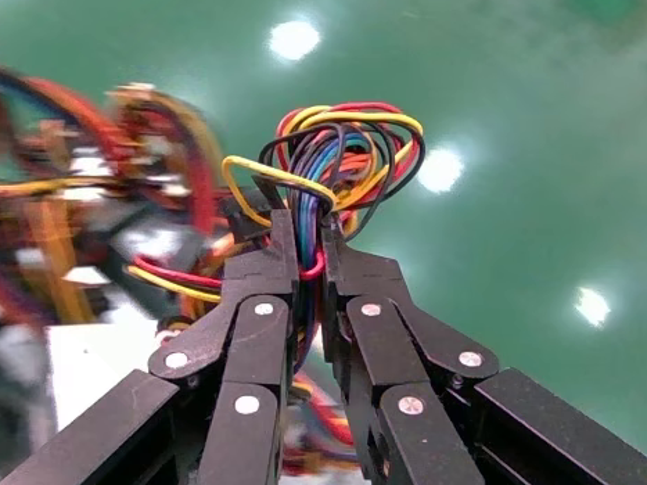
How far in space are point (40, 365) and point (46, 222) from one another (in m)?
0.09

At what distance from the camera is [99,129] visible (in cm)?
41.6

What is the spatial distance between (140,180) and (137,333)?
123mm

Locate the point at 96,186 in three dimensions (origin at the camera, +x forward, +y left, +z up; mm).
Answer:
(443, 172, 42)

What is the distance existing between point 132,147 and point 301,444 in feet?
0.85

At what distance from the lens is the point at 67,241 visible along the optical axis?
0.37 metres

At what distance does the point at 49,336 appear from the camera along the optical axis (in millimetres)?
363

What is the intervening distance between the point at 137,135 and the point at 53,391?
190 mm

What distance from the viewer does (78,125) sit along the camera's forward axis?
0.40 meters

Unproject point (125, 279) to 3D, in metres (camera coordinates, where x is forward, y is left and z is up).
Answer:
(0.440, 0.148, -0.027)

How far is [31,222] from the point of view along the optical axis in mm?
361

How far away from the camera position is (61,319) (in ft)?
1.20

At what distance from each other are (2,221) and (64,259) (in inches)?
1.74

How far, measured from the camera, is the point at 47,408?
1.197ft

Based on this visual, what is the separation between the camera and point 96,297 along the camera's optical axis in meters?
0.41

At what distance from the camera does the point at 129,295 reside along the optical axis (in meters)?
0.43

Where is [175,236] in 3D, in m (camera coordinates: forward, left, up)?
(0.478, 0.120, 0.005)
